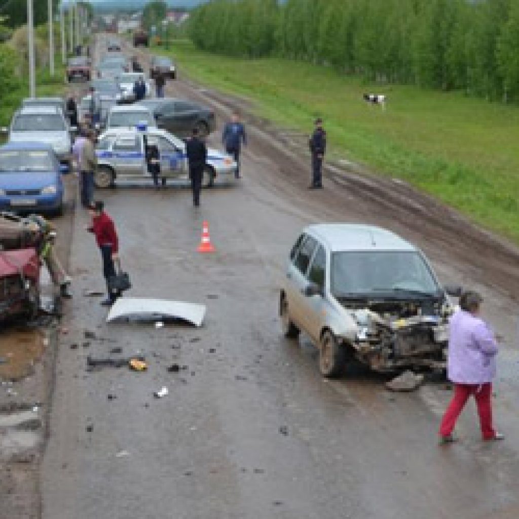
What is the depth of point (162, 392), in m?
13.141
